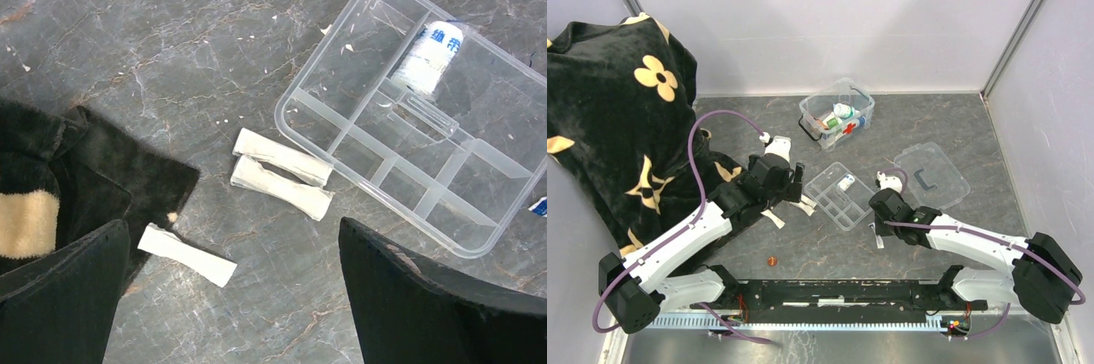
To line the gripper up with the white roll near column 429, row 54, it needs to move 15.4 centimeters right.
